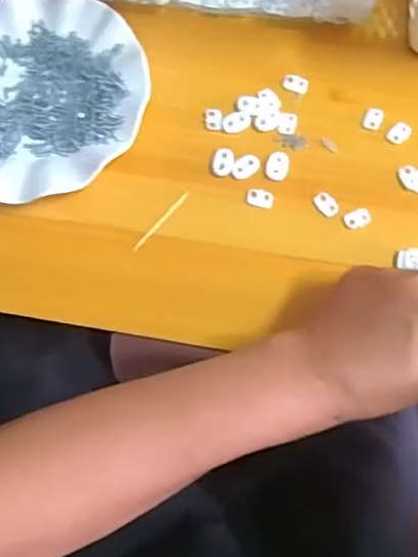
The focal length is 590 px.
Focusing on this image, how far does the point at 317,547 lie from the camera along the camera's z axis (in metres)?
0.449

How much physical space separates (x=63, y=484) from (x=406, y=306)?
0.210 meters

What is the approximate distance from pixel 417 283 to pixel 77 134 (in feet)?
0.907

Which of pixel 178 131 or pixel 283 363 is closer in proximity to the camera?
pixel 283 363

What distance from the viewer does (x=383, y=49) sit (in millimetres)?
471

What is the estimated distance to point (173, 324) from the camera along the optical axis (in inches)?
16.80

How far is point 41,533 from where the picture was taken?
316 mm

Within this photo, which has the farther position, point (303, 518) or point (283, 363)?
point (303, 518)

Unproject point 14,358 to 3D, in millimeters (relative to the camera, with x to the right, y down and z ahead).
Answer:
(-157, 63, 494)

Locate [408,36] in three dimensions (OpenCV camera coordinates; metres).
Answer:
(0.166, -0.201, 0.465)

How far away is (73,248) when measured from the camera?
17.32 inches

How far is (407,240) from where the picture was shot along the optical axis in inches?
16.69

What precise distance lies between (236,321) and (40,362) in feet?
0.588

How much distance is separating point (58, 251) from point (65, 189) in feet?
0.153

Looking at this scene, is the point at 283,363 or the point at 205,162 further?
the point at 205,162

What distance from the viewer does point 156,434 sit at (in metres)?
0.339

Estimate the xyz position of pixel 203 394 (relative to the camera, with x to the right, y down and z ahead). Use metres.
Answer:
(-0.003, 0.065, 0.347)

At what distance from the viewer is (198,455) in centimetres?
34.0

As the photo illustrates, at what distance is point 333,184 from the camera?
17.35 inches

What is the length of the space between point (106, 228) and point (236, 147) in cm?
11.9

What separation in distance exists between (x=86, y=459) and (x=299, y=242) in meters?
0.207
